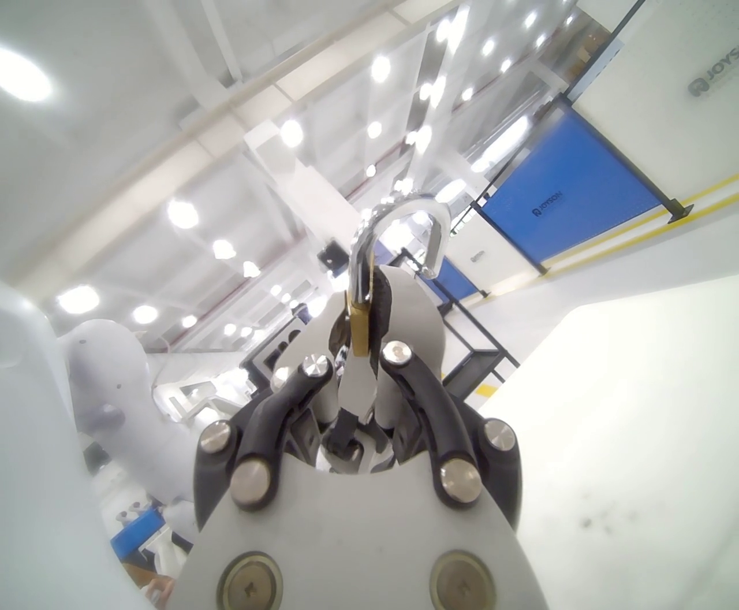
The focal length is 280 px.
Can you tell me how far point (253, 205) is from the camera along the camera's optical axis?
436.5 centimetres

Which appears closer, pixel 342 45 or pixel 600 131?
pixel 600 131

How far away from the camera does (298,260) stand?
6.294 m

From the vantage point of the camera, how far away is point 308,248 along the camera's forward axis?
6.119 m

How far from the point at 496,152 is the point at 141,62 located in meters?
6.240

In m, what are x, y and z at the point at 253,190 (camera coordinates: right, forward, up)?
(-1.642, 4.116, 1.475)

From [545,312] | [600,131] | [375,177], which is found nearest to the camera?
[600,131]

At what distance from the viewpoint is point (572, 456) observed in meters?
0.341

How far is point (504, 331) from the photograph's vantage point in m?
2.599

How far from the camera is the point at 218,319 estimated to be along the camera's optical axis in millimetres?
5985

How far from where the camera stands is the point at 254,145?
2752 millimetres

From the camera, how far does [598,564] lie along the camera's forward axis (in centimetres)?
22.0

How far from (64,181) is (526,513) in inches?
159.32

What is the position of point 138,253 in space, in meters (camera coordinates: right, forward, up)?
(-2.993, 3.594, 0.483)

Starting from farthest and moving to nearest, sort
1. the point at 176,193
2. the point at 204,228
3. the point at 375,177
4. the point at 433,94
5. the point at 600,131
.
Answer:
the point at 375,177, the point at 433,94, the point at 204,228, the point at 176,193, the point at 600,131

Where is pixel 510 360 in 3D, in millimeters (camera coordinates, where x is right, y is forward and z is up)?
(699, 1290, -333)

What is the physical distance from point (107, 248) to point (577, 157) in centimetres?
429.3

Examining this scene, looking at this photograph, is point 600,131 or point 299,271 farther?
point 299,271

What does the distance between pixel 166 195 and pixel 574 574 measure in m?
3.537

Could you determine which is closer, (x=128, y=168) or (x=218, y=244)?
(x=128, y=168)

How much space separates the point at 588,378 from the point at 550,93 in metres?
7.600

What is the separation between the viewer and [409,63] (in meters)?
4.115

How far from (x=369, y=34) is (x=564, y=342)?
392.5cm
